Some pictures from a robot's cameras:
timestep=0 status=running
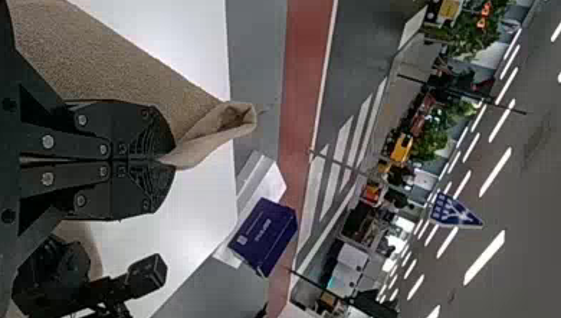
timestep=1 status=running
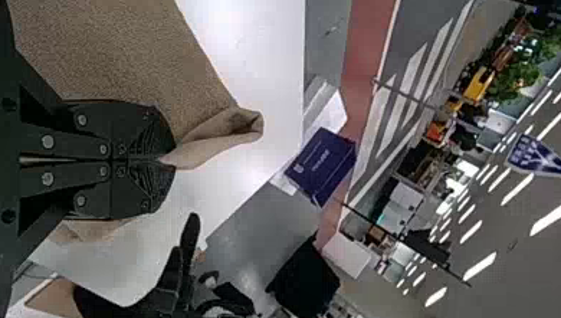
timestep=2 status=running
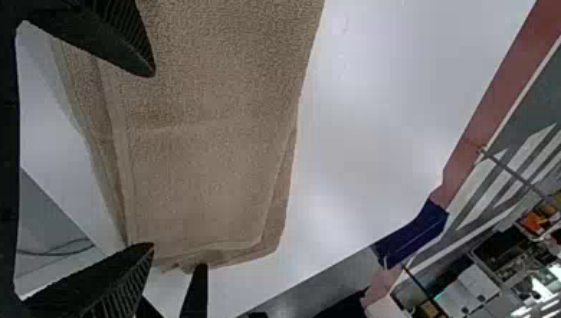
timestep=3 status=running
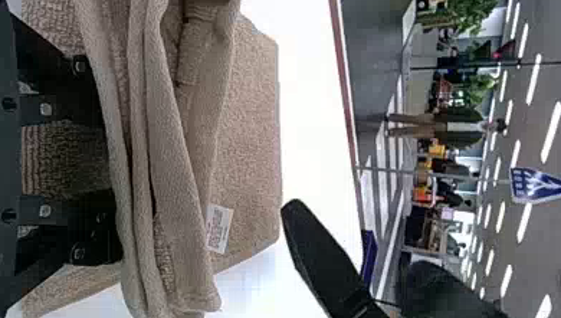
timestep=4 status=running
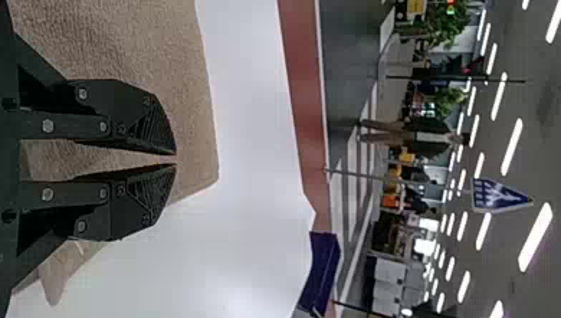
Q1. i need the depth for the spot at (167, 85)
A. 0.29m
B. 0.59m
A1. A

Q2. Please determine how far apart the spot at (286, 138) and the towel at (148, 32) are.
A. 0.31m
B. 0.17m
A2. A

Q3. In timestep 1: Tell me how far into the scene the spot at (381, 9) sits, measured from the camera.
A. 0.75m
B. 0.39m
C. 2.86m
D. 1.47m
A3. C

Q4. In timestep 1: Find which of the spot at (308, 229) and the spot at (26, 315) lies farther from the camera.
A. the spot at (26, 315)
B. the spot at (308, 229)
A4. B

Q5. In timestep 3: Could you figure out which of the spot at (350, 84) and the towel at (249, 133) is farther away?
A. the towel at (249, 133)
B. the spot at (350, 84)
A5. B

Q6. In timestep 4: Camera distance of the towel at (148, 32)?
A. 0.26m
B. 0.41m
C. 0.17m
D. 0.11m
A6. A

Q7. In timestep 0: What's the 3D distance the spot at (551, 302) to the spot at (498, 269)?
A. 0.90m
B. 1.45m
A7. B

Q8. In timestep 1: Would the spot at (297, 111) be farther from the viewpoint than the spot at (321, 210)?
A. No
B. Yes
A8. A

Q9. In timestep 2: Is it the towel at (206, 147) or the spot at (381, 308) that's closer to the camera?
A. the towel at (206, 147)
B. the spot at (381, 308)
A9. A

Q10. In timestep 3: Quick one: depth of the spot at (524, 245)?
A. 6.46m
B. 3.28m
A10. A

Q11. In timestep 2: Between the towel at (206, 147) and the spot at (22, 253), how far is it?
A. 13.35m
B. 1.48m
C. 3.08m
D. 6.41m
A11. B

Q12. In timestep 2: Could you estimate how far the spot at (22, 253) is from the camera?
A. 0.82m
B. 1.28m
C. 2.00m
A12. B

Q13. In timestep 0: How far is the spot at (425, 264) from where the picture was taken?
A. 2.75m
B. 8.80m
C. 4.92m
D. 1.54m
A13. B

